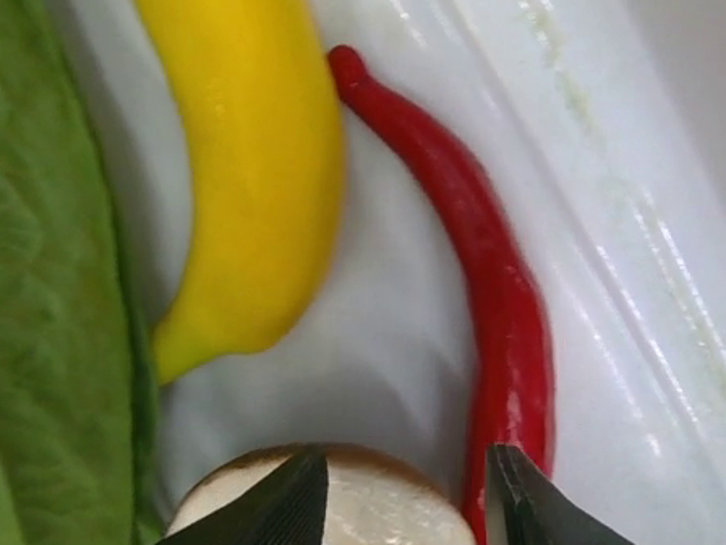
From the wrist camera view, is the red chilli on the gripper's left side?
No
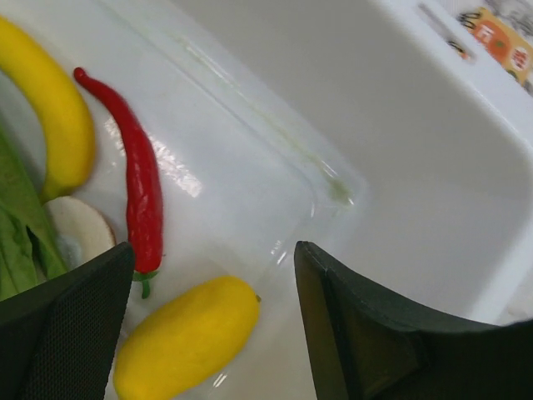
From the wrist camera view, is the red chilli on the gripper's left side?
Yes
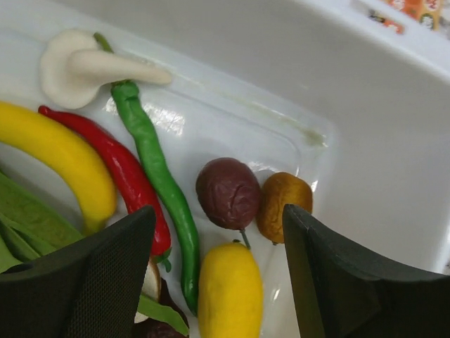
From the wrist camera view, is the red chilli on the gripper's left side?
Yes
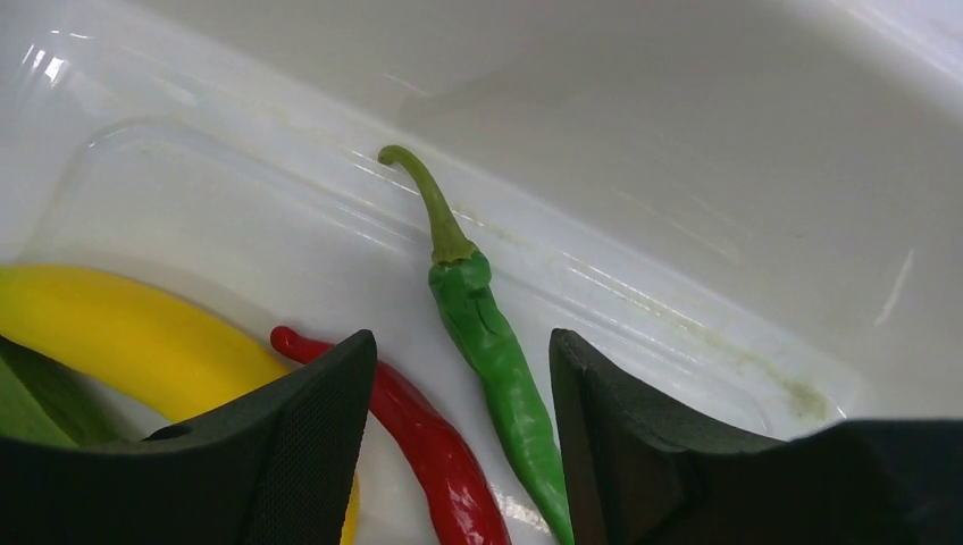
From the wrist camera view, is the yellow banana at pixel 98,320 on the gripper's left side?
Yes
